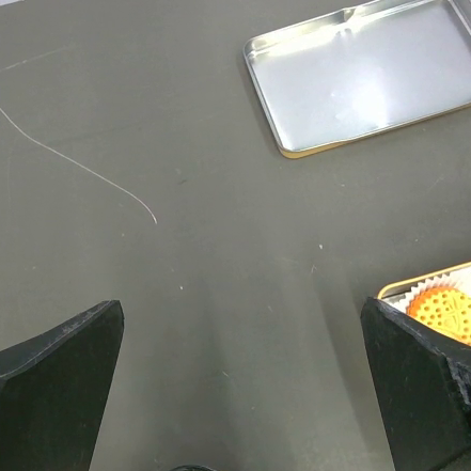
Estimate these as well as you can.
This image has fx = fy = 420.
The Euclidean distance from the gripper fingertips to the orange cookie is 16.4 cm.
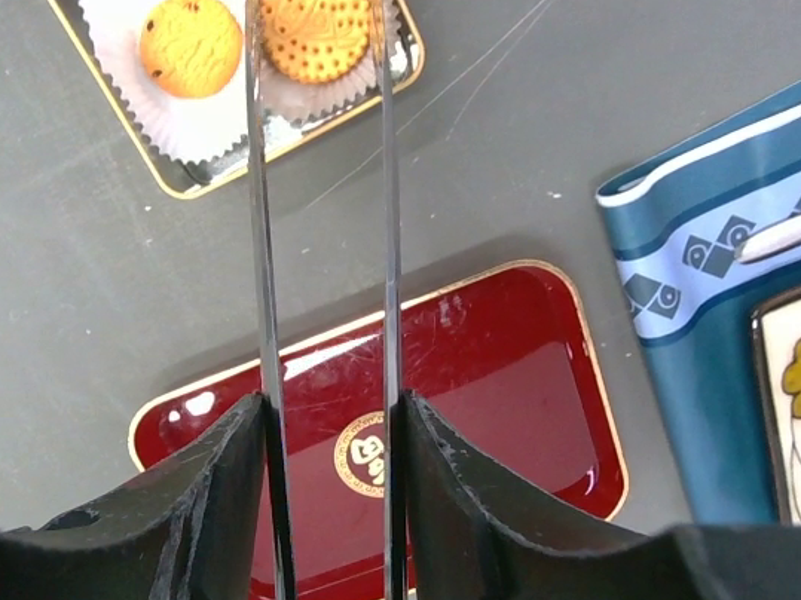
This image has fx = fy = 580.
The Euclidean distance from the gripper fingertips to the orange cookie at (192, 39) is 18.0 cm.
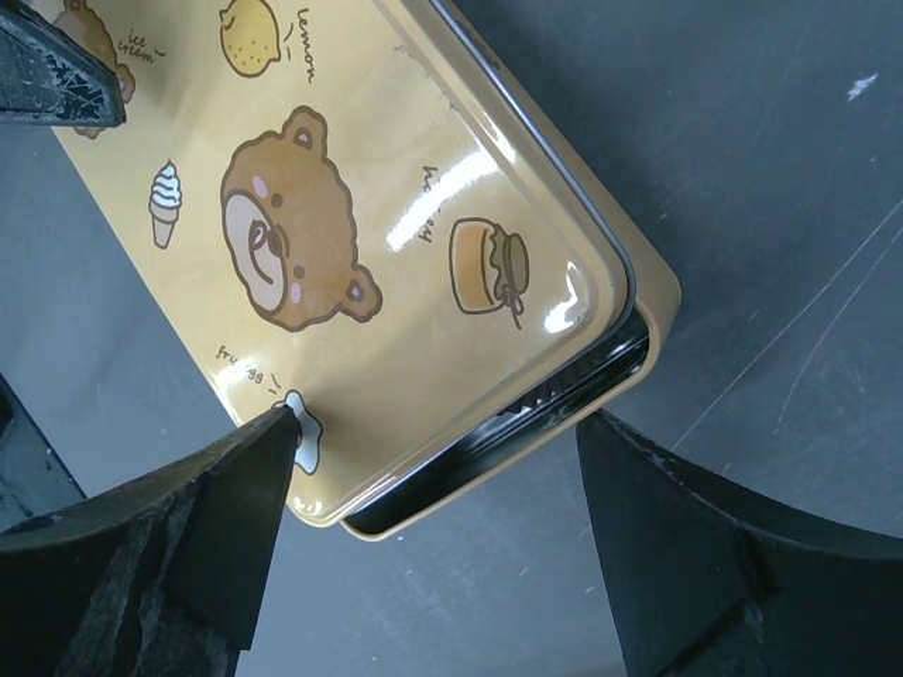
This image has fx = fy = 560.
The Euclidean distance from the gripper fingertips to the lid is 5.1 cm.
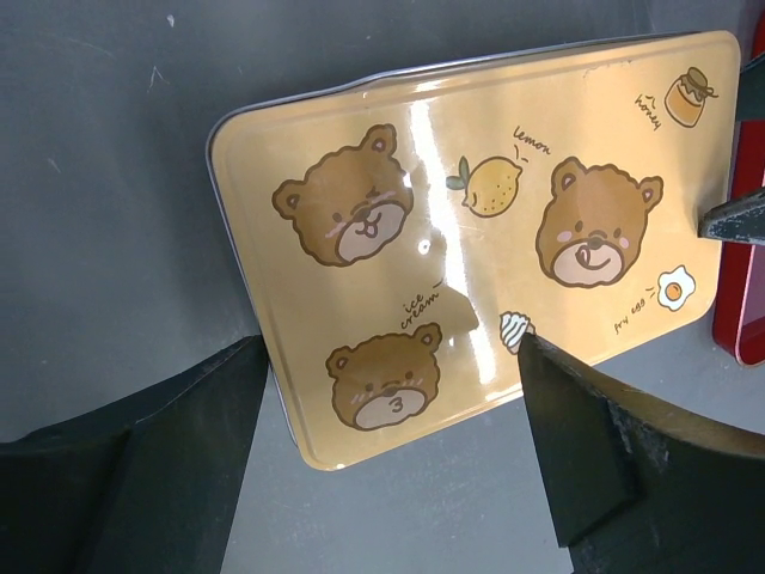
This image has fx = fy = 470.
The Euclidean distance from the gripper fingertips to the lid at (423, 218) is 4.2 cm.
